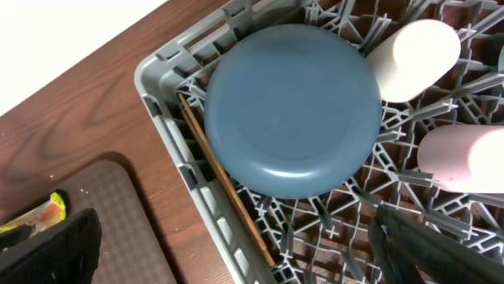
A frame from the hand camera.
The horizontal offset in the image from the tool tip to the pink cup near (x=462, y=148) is 21.2 centimetres to the right.
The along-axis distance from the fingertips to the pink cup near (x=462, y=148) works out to 15.0 centimetres.
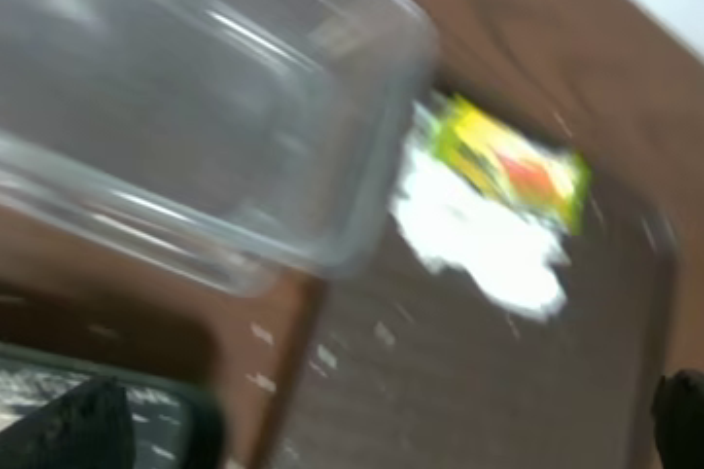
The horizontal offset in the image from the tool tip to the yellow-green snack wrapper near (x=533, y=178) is 10.2 centimetres to the right.
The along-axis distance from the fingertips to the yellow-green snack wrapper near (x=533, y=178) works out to 33.3 centimetres.
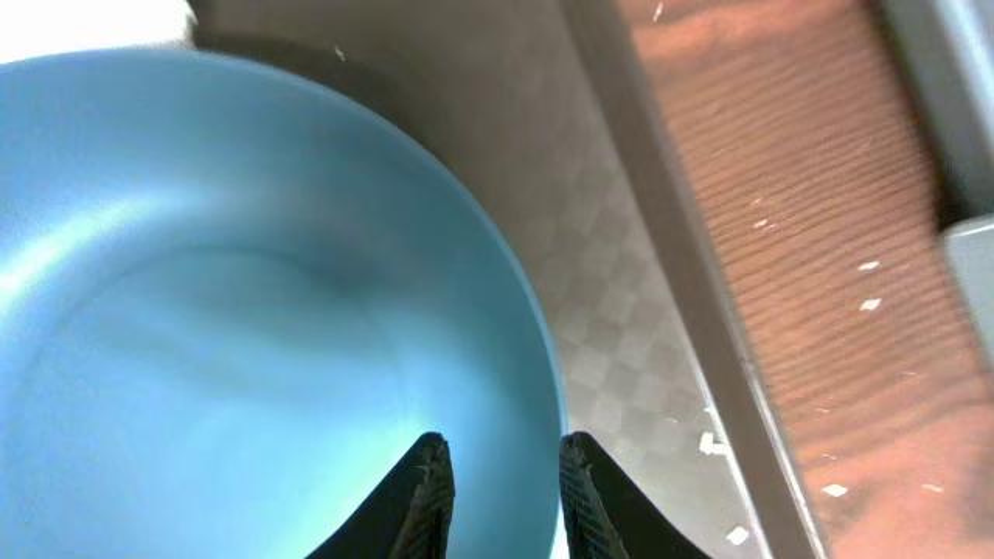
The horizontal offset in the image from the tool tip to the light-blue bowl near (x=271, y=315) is 7.4 centimetres to the left.
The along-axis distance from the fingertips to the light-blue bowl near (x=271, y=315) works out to 7.1 centimetres.
